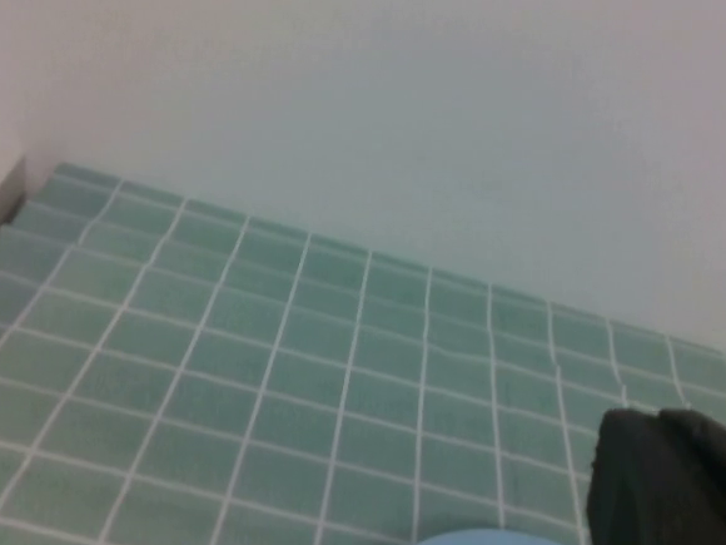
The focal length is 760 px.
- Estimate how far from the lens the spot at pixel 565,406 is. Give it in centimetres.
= 51.9
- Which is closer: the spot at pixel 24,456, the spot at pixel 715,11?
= spot at pixel 24,456
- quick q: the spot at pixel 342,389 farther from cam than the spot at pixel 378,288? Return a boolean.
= false
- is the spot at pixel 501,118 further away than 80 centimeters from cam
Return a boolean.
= false
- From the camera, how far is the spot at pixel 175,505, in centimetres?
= 39.3
